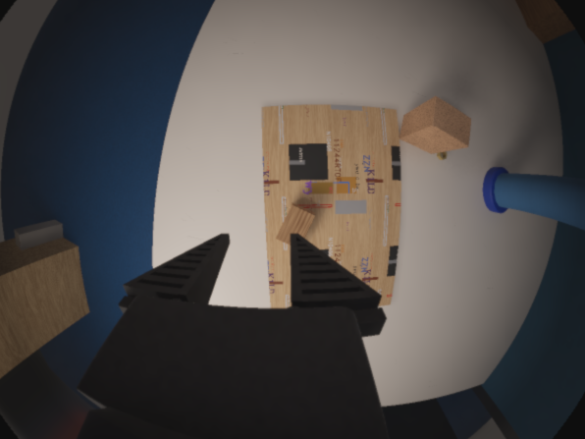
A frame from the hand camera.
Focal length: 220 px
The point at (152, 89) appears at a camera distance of 832 mm.
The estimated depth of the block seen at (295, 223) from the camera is 285 mm.
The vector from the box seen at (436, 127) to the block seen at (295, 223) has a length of 217 mm.
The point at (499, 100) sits 259 mm from the camera.
